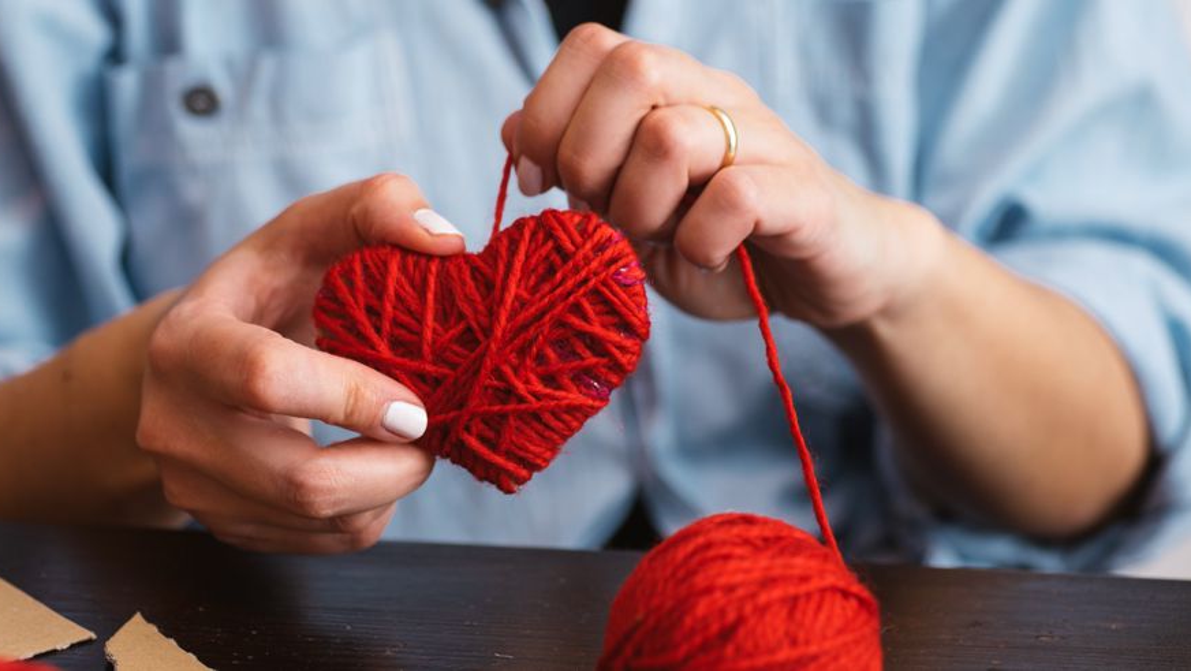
<question>Give me the range from the camera to the heart shape seen at column 496, row 336. Answer in millimetres.</question>
<answer>400 millimeters.</answer>
<question>At what distance from the camera does the spot at pixel column 608, row 144 appear? Answer in millimetres.</question>
<answer>Close to 435 millimeters.</answer>
<question>Can you tell how far the spot at pixel column 833, row 413 is from the camera? Answer in millimetres.</question>
<answer>626 millimeters from the camera.</answer>
<question>i need the depth for the spot at pixel column 527, row 394
Answer in millimetres.</question>
<answer>Approximately 401 millimeters.</answer>
<question>how far away is the spot at pixel column 312, row 220 from the camera in this shot
Answer in millimetres.</question>
<answer>459 millimeters.</answer>
<question>how far is it the spot at pixel column 833, row 413 to the heart shape seen at column 496, row 336
Answer in millimetres.</question>
<answer>Around 260 millimeters, point to point.</answer>
<question>If you stretched a string from the spot at pixel column 312, row 220 straight to the spot at pixel column 527, row 394, how long would it be? Answer in millimetres.</question>
<answer>Best guess: 91 millimeters.</answer>
